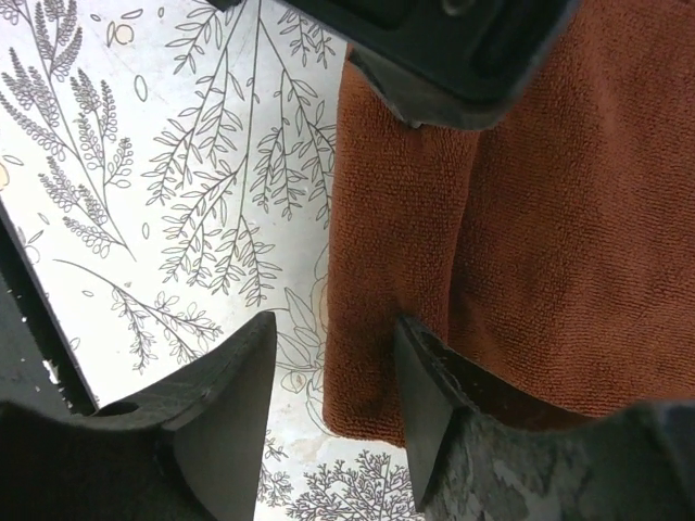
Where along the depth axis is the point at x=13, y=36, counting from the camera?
~14.7 cm.
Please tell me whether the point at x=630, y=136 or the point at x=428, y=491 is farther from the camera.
The point at x=630, y=136.
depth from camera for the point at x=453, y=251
~14.1 cm.
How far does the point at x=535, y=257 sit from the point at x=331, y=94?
~8.3 cm.
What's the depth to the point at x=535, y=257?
~14.9 cm.
